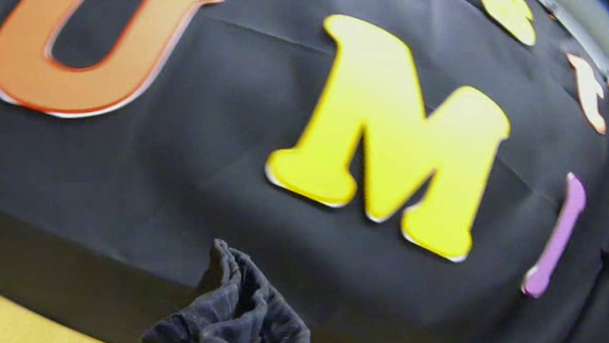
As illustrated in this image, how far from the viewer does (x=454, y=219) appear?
1.507 feet

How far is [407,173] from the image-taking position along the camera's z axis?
0.44 meters

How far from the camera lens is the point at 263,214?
38.1 cm

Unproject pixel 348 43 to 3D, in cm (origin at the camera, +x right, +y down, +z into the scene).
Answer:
(7.0, -20.0, 42.0)

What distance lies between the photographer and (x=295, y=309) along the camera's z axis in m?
0.39

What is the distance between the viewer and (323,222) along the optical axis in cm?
40.4

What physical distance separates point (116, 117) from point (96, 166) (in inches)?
2.78

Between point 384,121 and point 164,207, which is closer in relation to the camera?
point 164,207

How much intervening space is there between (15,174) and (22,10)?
0.28 meters

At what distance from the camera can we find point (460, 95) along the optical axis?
47.3cm

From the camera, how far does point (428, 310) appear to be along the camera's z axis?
0.45 m

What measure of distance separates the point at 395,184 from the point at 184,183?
10.71 inches

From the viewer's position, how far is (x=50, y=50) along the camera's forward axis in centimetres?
30.3

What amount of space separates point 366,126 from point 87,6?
414 millimetres

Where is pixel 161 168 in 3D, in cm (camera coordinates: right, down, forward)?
(-16.0, -0.7, 34.6)

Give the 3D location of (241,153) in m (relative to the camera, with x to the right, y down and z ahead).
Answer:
(-0.072, -0.024, 0.375)

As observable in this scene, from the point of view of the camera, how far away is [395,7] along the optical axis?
45.5 centimetres

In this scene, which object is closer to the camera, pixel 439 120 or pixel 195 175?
pixel 195 175

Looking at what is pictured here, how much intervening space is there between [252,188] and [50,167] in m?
0.25

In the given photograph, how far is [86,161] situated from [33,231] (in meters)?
0.12

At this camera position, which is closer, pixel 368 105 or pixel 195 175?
pixel 195 175
